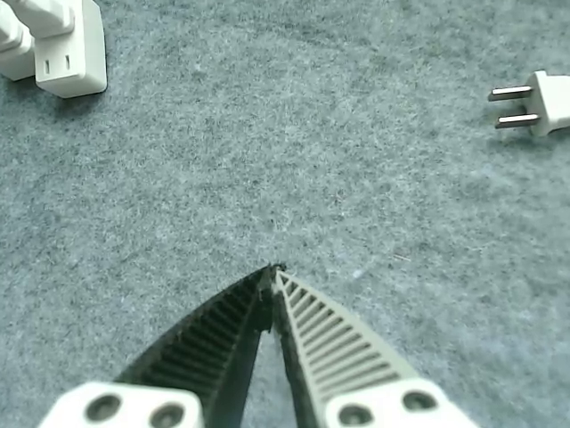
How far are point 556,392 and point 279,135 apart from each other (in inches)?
5.74

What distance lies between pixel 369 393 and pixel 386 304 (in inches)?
3.42

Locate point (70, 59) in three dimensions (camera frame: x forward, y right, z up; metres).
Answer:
(0.199, -0.105, 0.076)

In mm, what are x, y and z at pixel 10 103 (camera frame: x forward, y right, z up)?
(228, -156, 62)

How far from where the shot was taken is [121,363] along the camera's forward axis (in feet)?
0.582

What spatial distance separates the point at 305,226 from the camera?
0.565 feet

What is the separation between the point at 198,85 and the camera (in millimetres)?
202

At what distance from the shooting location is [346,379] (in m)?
0.083

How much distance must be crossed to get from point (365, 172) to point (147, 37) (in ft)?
0.461

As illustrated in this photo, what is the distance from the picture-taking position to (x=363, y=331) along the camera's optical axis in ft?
0.319

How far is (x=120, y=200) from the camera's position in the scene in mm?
197

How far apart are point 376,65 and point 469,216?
79 millimetres

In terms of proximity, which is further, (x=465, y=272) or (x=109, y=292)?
(x=109, y=292)

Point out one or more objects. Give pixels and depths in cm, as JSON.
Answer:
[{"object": "loose plug", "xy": [534, 100], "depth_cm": 15.4}, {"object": "white socket", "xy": [70, 55], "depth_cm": 19.9}]

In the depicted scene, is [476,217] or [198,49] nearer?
[476,217]

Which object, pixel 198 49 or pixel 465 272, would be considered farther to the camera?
pixel 198 49

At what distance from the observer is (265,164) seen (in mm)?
184

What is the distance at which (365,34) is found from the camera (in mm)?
187
